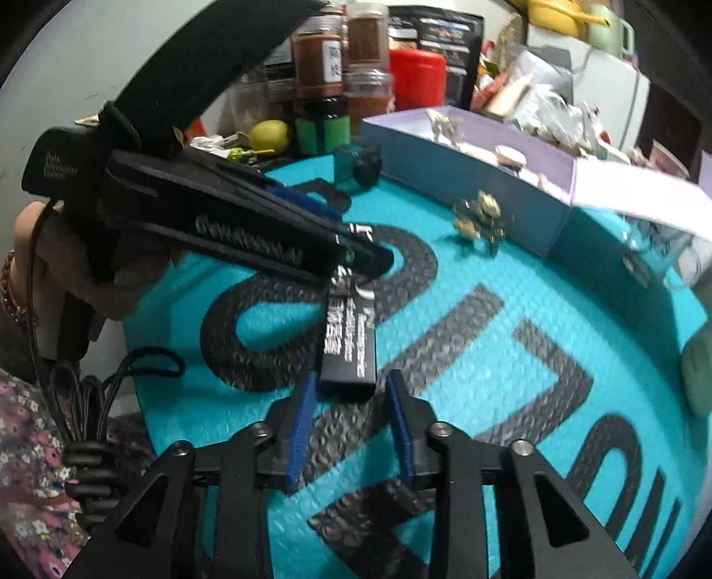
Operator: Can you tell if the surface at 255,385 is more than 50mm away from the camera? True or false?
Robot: true
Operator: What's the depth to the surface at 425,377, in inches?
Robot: 5.3
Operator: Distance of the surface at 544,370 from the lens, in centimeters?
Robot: 13.3
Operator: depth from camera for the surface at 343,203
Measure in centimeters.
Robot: 23.9
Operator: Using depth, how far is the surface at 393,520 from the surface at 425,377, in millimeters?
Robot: 74
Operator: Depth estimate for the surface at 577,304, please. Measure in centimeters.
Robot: 16.4
